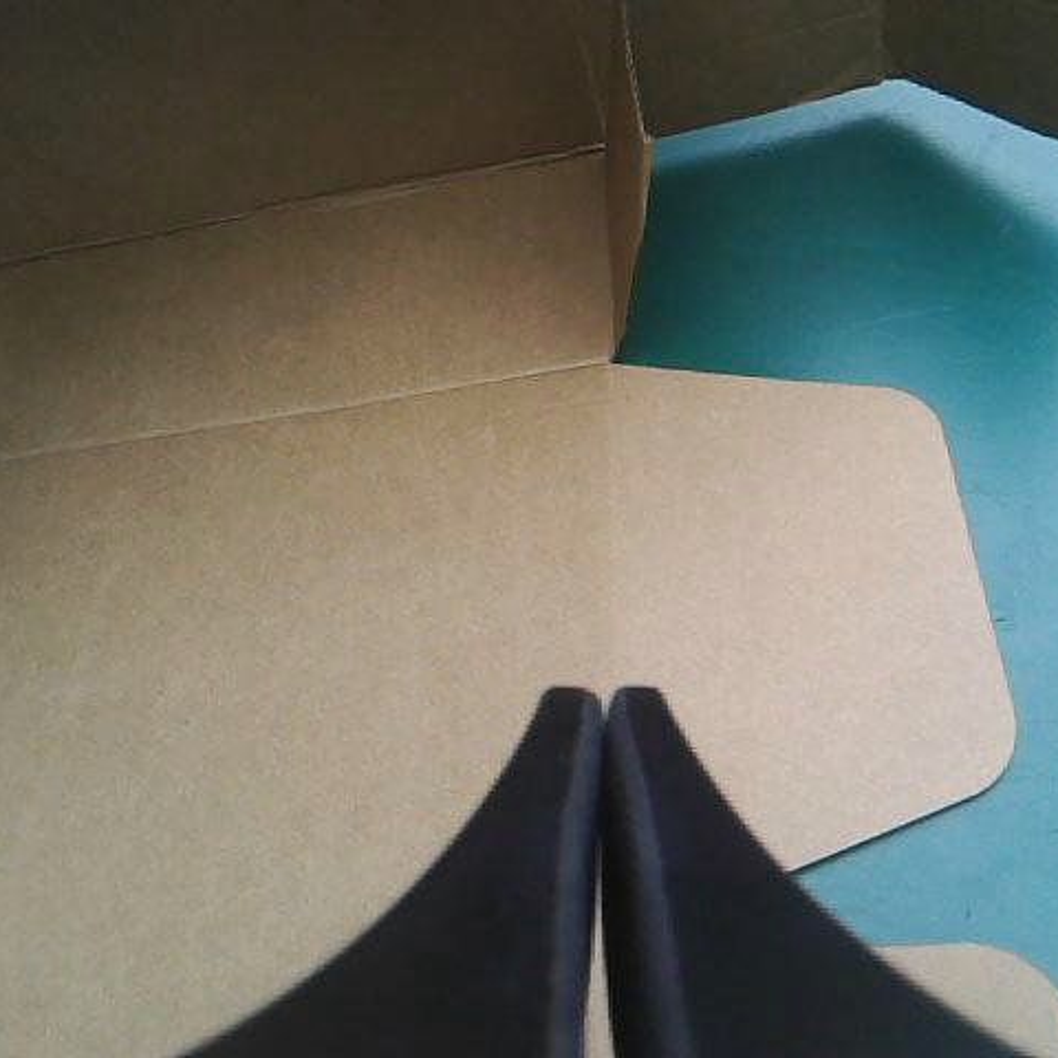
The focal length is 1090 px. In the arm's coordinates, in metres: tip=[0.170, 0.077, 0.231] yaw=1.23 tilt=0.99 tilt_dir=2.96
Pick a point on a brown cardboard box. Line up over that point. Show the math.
Brown cardboard box: at (289, 474)
Spot straight below the gripper: (746, 1002)
Gap right in the image ~ -0.136 m
Gap up in the image ~ 0.158 m
Image right, in the arm's axes = (cos(yaw), sin(yaw)) = (cos(1.23), sin(1.23)) = (0.334, 0.942)
Image up, in the arm's axes = (-sin(yaw), cos(yaw)) = (-0.942, 0.334)
Move = gap right * image right + gap up * image up = -0.136 * (0.334, 0.942) + 0.158 * (-0.942, 0.334) = (-0.194, -0.075) m
Target = tip + move = (0.170, 0.077) + (-0.194, -0.075) = (-0.024, 0.002) m
Distance to move = sqrt((-0.194)**2 + (-0.075)**2) = 0.208 m
Lined up already (within 0.02 m)? 0.208 >= 0.02, so no
